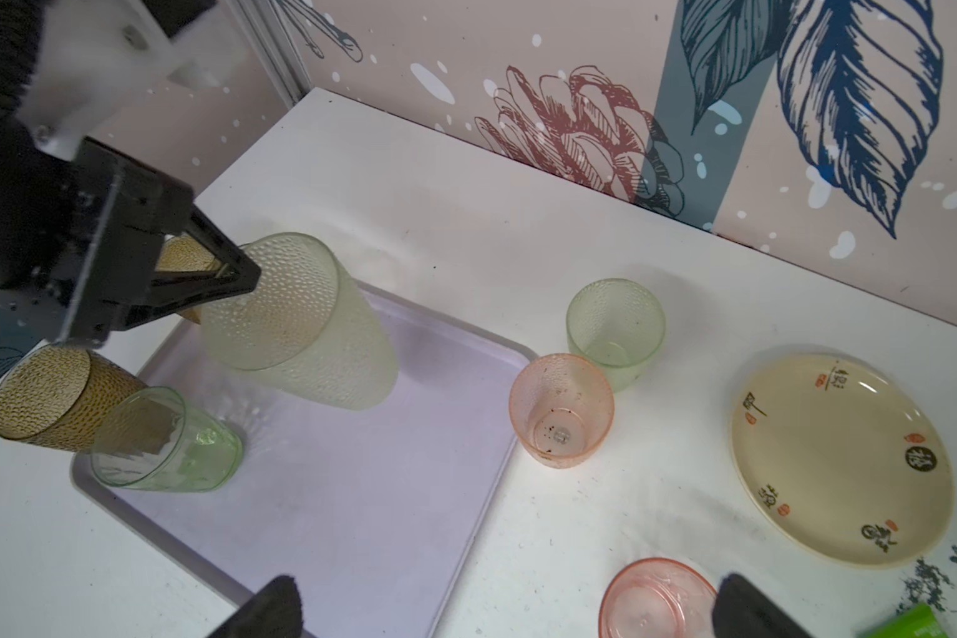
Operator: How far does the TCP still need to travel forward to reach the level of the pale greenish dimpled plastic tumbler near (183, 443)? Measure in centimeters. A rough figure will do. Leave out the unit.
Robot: 19
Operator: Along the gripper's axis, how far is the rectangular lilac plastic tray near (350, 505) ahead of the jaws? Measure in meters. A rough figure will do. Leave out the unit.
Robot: 0.20
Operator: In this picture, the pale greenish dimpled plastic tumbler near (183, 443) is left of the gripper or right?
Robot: left
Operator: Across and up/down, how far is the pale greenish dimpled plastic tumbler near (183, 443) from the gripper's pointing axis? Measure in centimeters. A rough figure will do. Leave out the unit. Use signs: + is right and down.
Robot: (-24, 11)
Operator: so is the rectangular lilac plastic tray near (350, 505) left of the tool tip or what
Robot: Yes.
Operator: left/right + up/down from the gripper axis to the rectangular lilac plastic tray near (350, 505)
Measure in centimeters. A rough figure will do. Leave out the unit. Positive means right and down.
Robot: (-13, 18)
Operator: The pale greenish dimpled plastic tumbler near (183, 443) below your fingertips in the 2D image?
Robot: No.
